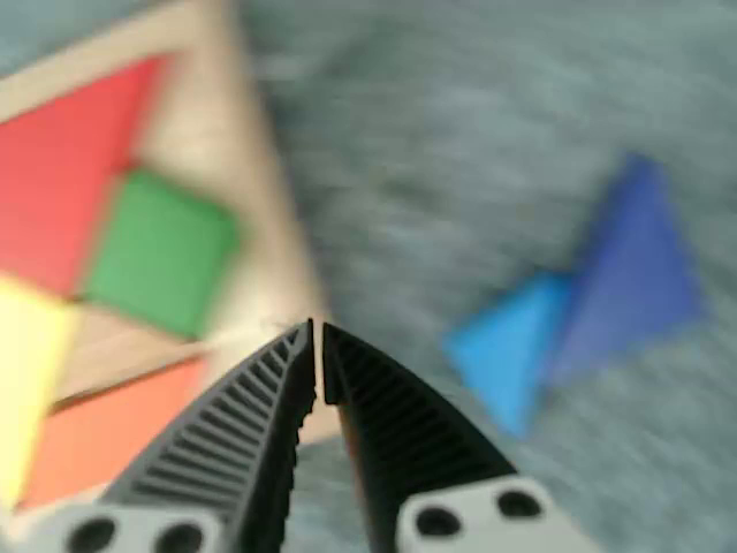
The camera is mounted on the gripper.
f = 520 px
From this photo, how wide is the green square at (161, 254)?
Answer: About 1.3 in.
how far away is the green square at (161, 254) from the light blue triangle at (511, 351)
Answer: About 3.8 in.
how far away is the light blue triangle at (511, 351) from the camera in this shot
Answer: About 5.4 in.
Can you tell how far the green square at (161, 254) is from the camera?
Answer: About 5.5 in.
